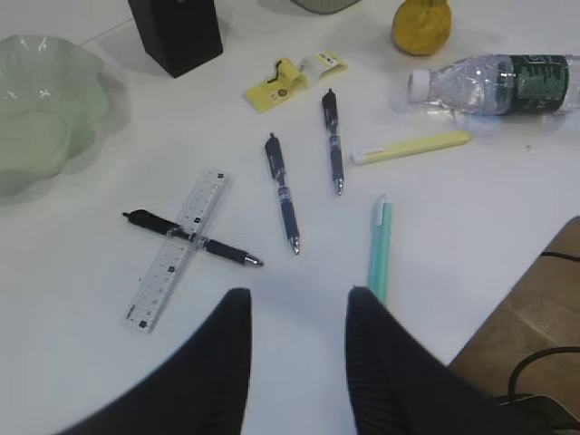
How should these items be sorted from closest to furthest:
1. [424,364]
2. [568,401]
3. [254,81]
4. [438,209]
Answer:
[424,364] < [438,209] < [254,81] < [568,401]

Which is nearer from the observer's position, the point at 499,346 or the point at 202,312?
the point at 202,312

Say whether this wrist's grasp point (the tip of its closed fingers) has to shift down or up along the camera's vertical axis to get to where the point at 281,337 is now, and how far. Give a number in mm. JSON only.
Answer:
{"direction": "down", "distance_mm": 78}

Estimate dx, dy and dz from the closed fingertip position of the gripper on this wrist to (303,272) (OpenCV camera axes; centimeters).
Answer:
(0.9, 3.0, 27.3)

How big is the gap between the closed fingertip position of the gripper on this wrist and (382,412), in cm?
4.3

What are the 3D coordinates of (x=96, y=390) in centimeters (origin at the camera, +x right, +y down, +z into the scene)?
(-15.0, 14.5, 34.7)

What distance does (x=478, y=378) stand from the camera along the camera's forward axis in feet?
3.436

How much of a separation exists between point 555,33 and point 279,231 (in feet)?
1.454

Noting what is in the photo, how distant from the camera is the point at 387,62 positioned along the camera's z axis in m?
0.544

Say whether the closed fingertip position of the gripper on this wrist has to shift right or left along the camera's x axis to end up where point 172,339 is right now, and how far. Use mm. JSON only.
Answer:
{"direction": "left", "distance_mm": 99}

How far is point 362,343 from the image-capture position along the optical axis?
97 millimetres

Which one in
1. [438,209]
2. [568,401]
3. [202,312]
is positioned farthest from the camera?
[568,401]

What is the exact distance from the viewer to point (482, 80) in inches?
18.16

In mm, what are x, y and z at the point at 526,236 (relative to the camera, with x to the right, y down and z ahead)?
(212, 30, 406)

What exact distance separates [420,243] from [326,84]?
0.227 metres

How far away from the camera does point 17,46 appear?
509 mm

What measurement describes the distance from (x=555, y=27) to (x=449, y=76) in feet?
0.716

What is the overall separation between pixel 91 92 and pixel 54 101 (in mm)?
69

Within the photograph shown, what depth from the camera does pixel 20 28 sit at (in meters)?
0.612

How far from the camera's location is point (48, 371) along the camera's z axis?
35.6 centimetres

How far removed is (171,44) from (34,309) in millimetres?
310

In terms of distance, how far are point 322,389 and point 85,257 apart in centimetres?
24.1

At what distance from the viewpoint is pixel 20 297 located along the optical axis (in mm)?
392

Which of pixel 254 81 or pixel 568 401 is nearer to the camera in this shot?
pixel 254 81

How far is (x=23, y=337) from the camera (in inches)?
14.66

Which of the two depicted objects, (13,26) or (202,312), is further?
(13,26)

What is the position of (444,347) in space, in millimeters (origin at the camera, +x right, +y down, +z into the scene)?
(121, 114, 354)
